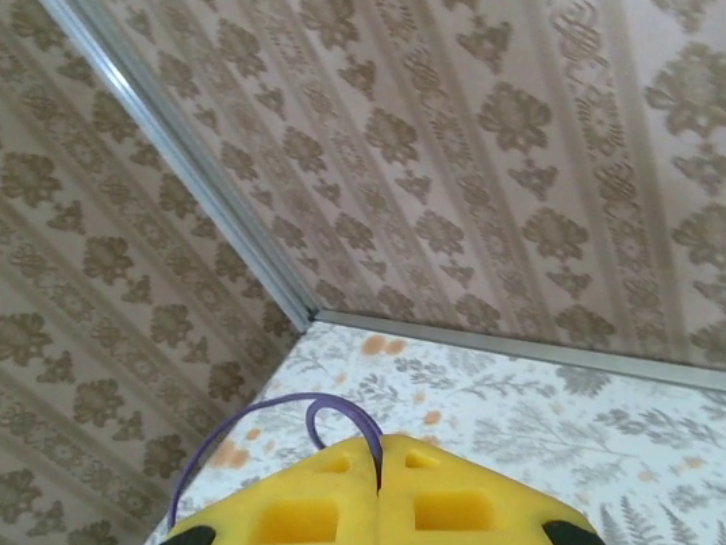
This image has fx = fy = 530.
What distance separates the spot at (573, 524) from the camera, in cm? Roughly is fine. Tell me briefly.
In this image, the depth of the spot at (573, 524) is roughly 6 centimetres.
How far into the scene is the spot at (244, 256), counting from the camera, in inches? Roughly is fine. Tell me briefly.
The camera sees the spot at (244, 256) at a depth of 34 inches.
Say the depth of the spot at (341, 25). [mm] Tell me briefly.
The spot at (341, 25) has a depth from the camera of 480 millimetres.
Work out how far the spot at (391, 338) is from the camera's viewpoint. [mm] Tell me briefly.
Measured from the camera, the spot at (391, 338) is 771 millimetres away.
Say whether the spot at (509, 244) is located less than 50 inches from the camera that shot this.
yep
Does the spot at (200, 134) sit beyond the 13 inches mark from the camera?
yep
